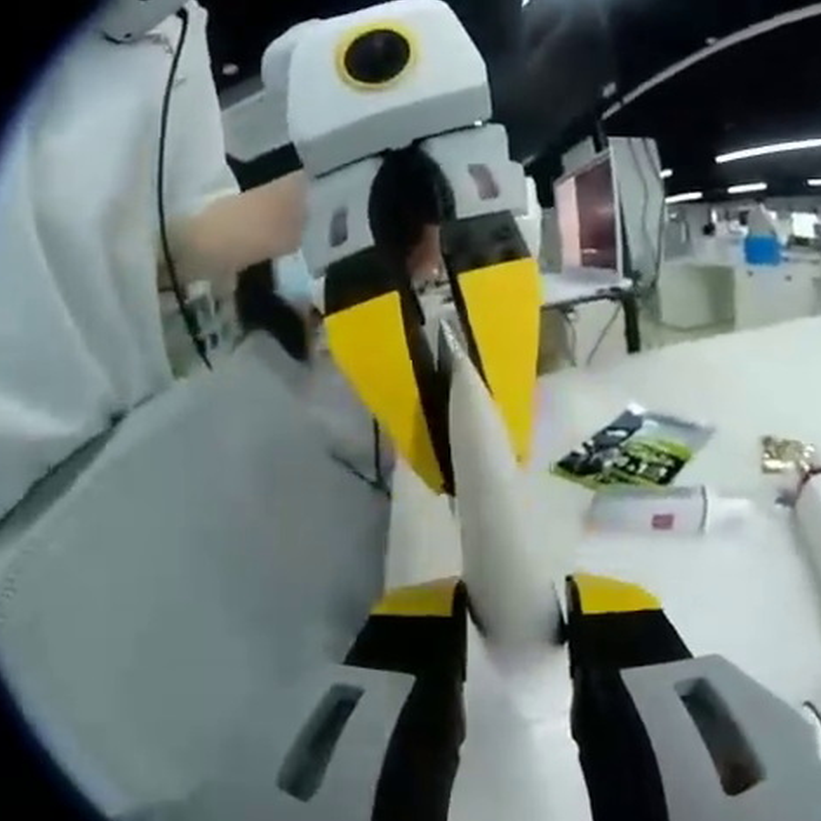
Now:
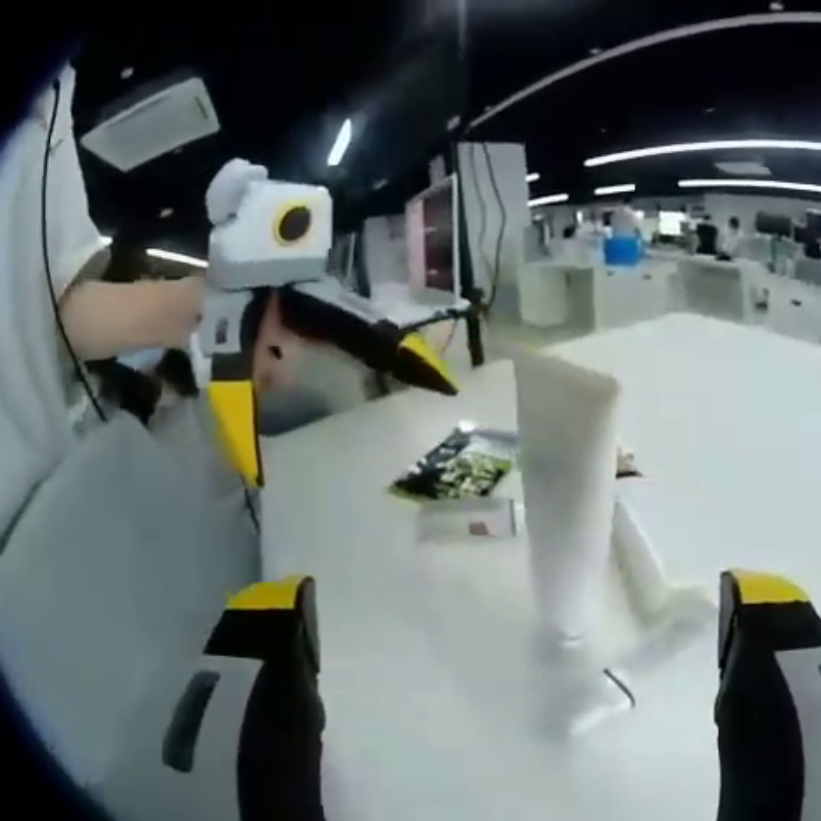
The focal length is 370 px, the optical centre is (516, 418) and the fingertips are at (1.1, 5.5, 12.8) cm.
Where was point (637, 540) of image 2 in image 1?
out of view
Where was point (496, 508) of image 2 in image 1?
[683, 500]
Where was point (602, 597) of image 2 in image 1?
[795, 610]
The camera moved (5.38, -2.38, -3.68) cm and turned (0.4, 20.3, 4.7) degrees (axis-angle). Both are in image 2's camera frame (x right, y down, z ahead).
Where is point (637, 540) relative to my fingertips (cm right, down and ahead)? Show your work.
Match in image 1: out of view, so can't triangulate
Depth ≈ 24.7 cm
Right of the camera ≈ 8.7 cm
Down from the camera ≈ 8.8 cm
From the fingertips = (right, down, depth) − fingertips = (8.7, 8.8, 24.7) − (1.1, 5.5, 12.8) = (7.6, 3.3, 11.9) cm
Would the fingertips close on that exact spot? no
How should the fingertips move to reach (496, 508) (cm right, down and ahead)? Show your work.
Match in image 1: (683, 500)
Lens distortion: too large to triangulate
Depth ≈ 30.4 cm
Right of the camera ≈ -1.7 cm
Down from the camera ≈ 7.6 cm
From the fingertips = (right, down, depth) − fingertips = (-1.7, 7.6, 30.4) − (1.1, 5.5, 12.8) = (-2.8, 2.1, 17.6) cm
Would the fingertips close on that exact spot? no
